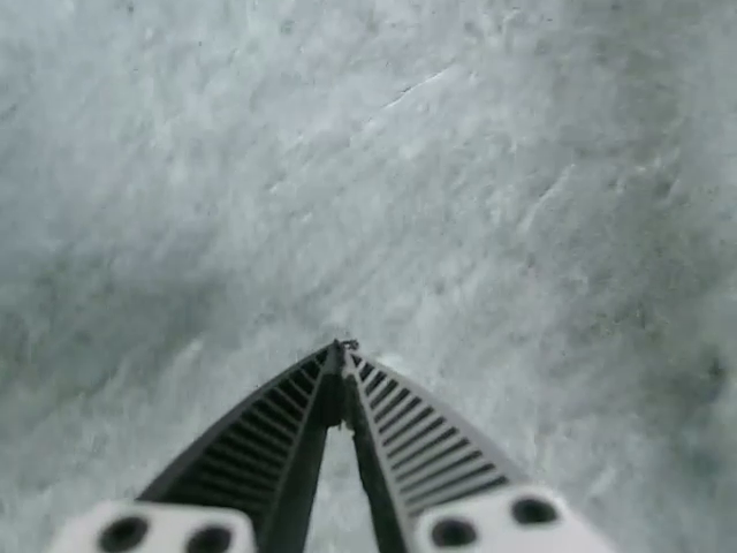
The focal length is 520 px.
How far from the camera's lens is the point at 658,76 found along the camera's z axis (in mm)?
206

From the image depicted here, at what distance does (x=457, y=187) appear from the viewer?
0.199m

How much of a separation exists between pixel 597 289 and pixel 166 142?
173mm

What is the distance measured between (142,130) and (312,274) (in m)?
0.088

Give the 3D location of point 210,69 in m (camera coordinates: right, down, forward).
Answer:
(-0.063, -0.082, 0.208)

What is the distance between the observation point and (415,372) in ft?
0.621

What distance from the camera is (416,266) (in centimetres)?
19.5

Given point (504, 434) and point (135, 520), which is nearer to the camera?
point (135, 520)

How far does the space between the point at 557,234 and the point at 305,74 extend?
11.6cm

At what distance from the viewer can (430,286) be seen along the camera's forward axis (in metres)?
0.193

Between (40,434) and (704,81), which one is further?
(704,81)

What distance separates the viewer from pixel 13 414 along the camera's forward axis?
0.186 m

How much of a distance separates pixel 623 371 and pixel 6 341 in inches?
8.85

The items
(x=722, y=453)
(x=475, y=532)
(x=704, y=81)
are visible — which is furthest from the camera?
(x=704, y=81)

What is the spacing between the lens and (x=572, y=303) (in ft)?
0.631

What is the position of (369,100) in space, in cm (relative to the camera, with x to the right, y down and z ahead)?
(0.0, -6.9, 20.5)

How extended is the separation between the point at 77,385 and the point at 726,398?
0.233m

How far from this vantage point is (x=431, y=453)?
91 millimetres

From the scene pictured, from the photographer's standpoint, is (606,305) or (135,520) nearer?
(135,520)

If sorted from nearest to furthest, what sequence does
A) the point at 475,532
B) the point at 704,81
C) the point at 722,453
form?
1. the point at 475,532
2. the point at 722,453
3. the point at 704,81

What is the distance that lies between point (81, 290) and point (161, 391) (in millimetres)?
48

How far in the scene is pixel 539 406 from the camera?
187mm

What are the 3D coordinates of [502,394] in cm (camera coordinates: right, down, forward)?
(4.8, 4.3, 18.8)
